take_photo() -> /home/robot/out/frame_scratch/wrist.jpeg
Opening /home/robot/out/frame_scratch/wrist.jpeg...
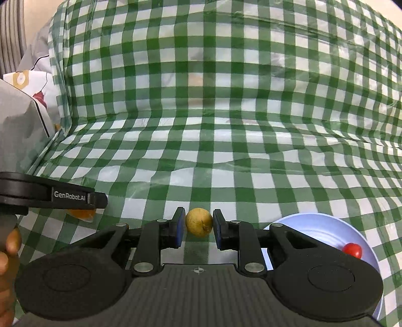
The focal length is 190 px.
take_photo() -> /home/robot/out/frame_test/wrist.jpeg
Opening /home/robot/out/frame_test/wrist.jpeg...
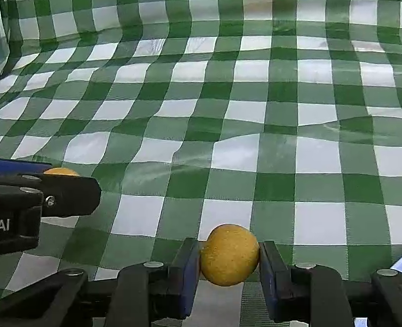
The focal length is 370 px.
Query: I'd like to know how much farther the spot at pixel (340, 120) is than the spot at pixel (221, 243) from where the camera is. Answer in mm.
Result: 140 millimetres.
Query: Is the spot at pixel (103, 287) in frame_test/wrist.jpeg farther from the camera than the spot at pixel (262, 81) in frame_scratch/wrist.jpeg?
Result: No.
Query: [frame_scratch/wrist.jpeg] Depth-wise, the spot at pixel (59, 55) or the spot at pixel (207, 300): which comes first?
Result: The spot at pixel (207, 300).
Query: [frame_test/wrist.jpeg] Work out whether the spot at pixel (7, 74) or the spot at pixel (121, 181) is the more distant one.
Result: The spot at pixel (7, 74).
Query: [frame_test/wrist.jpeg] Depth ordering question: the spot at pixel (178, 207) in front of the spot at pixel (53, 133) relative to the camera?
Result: Yes.
